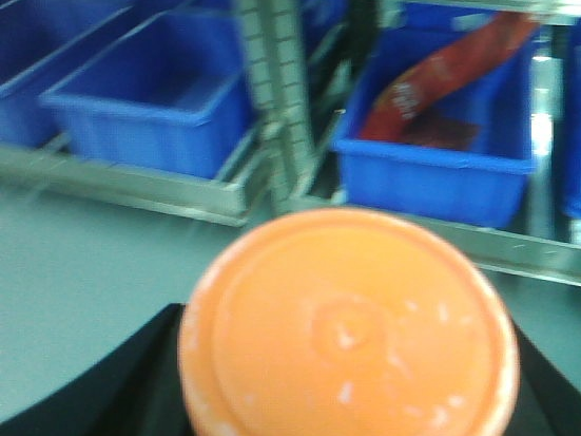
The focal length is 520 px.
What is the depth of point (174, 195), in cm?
119.7
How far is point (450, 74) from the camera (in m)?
1.190
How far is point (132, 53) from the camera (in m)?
1.307
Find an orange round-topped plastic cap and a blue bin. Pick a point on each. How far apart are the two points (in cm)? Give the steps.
Orange round-topped plastic cap: pixel (345, 339), depth ≈ 8.6 cm
Blue bin: pixel (170, 78), depth ≈ 149.2 cm
Difference in the image plane ≈ 55.7 cm
Depth difference = 149.2 - 8.6 = 140.6 cm
Distance = √(difference in the image plane² + depth difference²) = √(55.7² + 140.6²) = 151.2 cm
